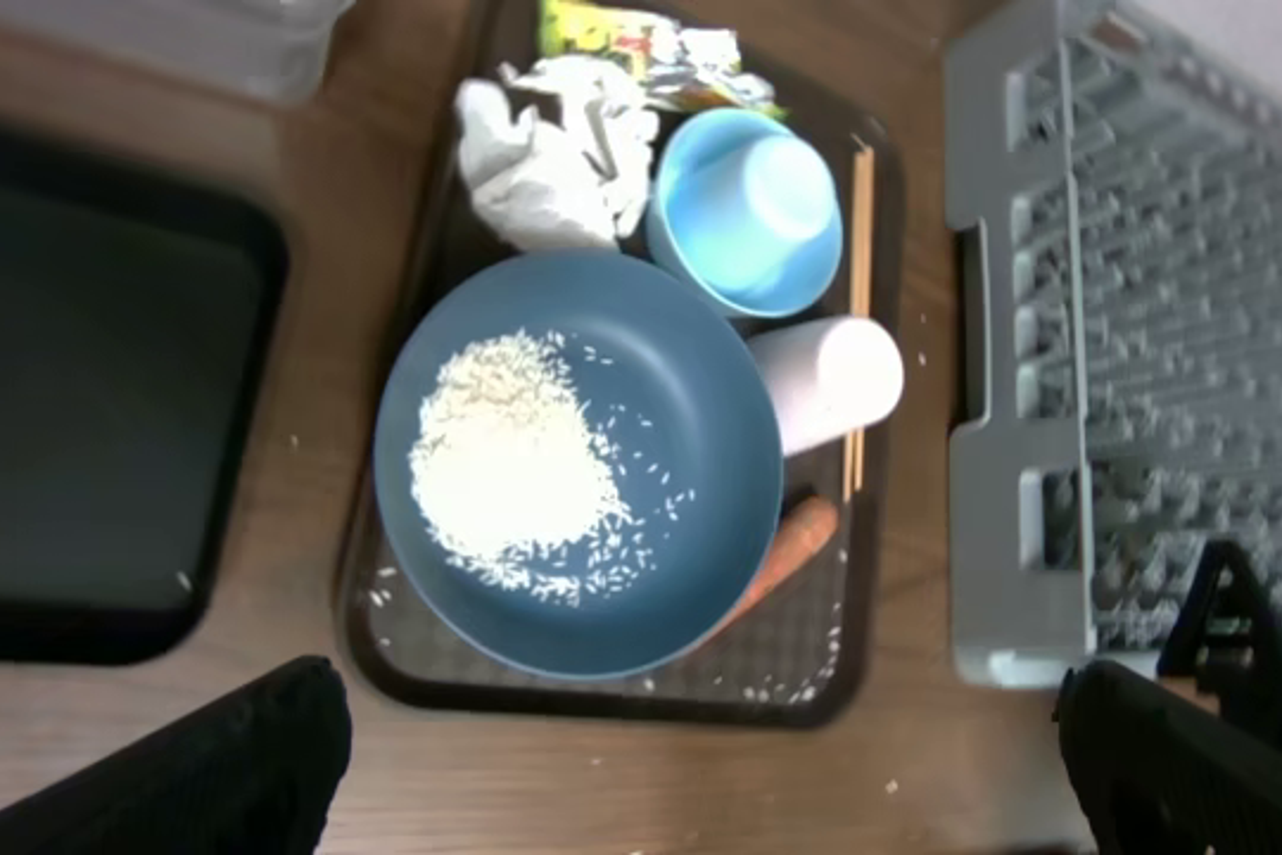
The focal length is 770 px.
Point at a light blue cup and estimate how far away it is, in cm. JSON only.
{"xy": [741, 217], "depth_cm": 38.5}
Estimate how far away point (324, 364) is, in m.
0.353
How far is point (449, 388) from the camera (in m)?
0.367
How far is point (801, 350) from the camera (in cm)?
40.5
